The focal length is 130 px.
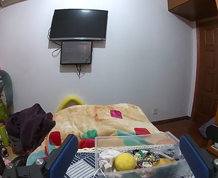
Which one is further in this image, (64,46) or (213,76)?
(213,76)

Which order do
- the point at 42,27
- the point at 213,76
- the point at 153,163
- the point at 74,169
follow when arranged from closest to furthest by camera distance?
the point at 153,163 → the point at 74,169 → the point at 42,27 → the point at 213,76

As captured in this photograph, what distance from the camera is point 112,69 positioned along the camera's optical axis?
1658 millimetres

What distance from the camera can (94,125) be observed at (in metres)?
0.74

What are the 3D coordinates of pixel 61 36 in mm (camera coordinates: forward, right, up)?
(1374, -606, 653)

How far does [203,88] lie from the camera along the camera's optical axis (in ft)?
5.75

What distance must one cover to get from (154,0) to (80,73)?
1.68 m

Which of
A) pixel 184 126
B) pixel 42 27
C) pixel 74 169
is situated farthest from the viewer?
pixel 184 126

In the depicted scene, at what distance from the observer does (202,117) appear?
1.76 metres

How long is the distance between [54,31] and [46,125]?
118.2cm

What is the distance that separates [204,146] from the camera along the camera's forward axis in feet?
3.81

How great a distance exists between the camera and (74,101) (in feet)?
5.15

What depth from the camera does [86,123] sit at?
0.76 m

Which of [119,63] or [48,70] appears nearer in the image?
[48,70]

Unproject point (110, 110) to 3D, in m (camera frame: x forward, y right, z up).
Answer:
(0.910, 0.010, -0.157)

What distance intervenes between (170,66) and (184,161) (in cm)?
192.8

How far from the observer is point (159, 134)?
379mm

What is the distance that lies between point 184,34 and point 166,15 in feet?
1.70

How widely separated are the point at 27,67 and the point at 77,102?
33.36 inches

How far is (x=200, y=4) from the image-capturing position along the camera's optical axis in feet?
3.84

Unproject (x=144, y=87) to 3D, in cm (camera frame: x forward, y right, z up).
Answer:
(180.7, 52.1, 2.5)

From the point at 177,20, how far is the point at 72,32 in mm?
1786

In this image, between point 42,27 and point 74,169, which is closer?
point 74,169
